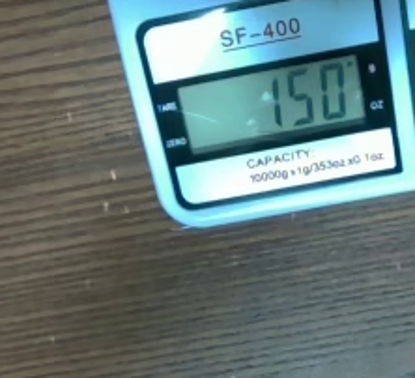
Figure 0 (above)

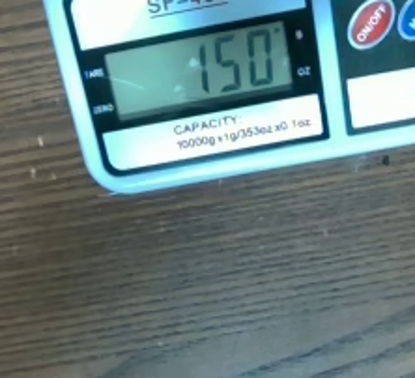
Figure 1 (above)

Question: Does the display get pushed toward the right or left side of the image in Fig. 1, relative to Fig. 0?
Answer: Left

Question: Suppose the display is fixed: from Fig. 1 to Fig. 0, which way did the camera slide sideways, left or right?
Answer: Left

